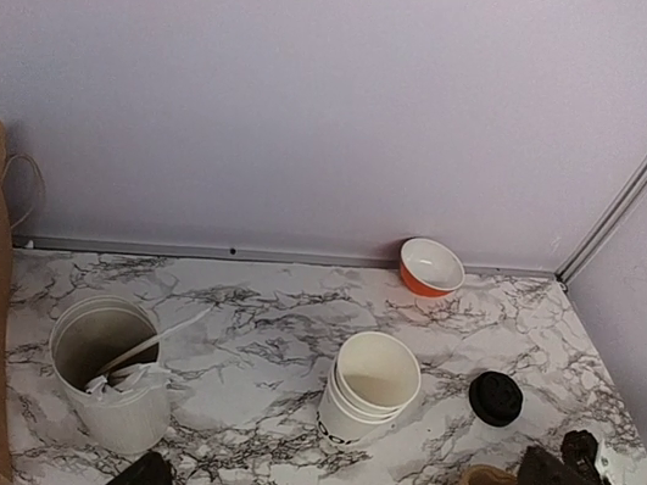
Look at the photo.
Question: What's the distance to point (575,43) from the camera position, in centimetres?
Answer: about 48.1 centimetres

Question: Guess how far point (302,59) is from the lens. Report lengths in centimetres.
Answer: about 46.8 centimetres

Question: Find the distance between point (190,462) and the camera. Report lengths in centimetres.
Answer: about 39.6 centimetres

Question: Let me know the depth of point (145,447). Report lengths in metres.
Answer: about 0.387 metres

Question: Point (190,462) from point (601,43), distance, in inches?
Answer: about 31.4 inches

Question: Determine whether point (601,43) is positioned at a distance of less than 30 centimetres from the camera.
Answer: no

